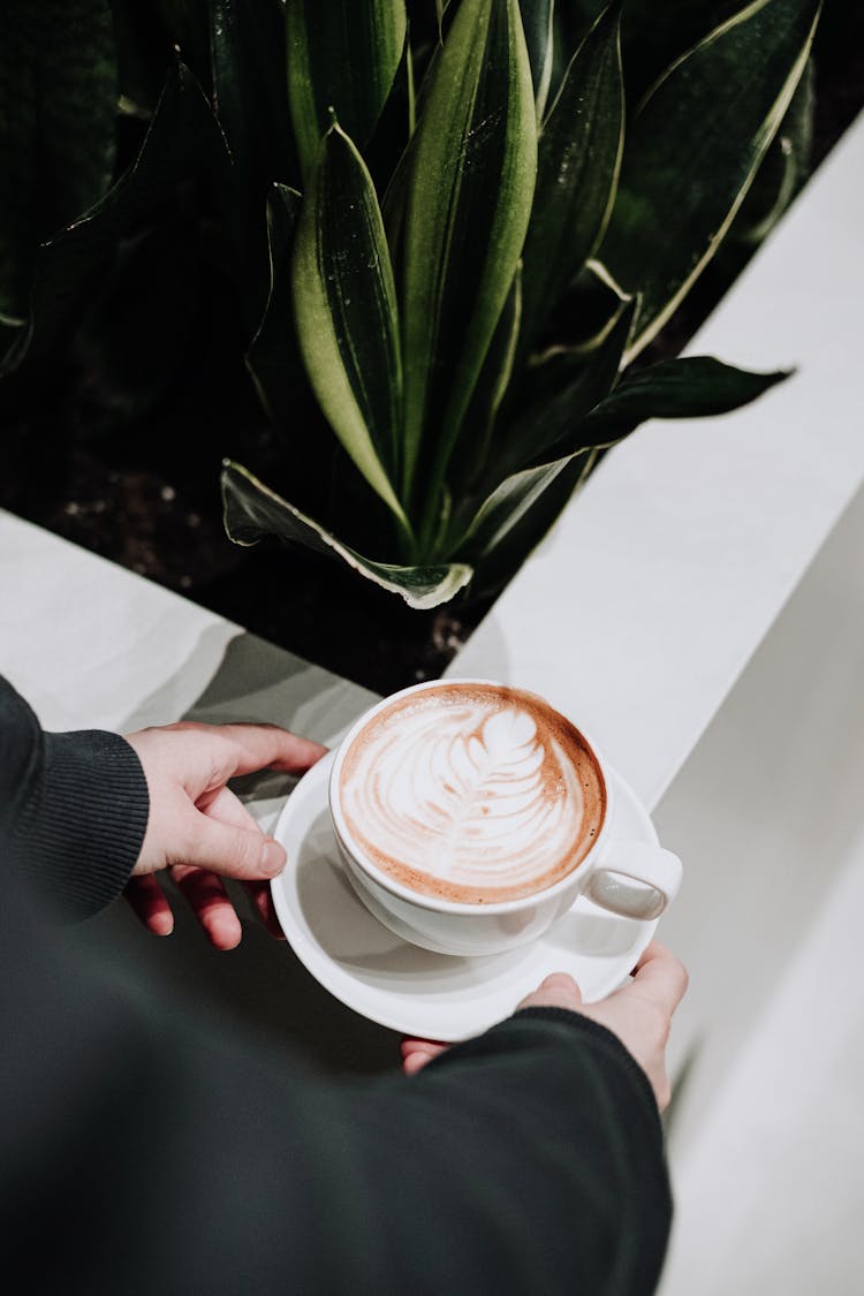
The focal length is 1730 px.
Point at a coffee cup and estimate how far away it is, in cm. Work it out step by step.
Location: (483, 819)
Edges: (333, 763), (675, 892)
Span in the image = sqrt((675 - 333)**2 + (892 - 763)**2) = 366 px
Physical span ~ 14.6 cm
Distance = focal length * physical span / span in the image = 1730 * 14.6 / 366 = 69.0 cm
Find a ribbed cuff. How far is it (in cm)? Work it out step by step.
Location: (84, 820)
Edges: (70, 918), (99, 729)
Span in the image = sqrt((99 - 70)**2 + (918 - 729)**2) = 191 px
Physical span ~ 7.6 cm
Distance = focal length * physical span / span in the image = 1730 * 7.6 / 191 = 68.8 cm
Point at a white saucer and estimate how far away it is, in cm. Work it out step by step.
Location: (424, 972)
Edges: (277, 910), (631, 967)
Span in the image = sqrt((631 - 277)**2 + (967 - 910)**2) = 359 px
Physical span ~ 14.8 cm
Distance = focal length * physical span / span in the image = 1730 * 14.8 / 359 = 71.3 cm
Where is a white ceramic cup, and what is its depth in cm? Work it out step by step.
Location: (509, 918)
Edges: (341, 853), (675, 894)
Span in the image = sqrt((675 - 341)**2 + (894 - 853)**2) = 337 px
Physical span ~ 13.0 cm
Distance = focal length * physical span / span in the image = 1730 * 13.0 / 337 = 66.7 cm
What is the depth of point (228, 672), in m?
0.859
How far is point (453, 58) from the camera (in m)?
0.702
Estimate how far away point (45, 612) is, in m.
0.884
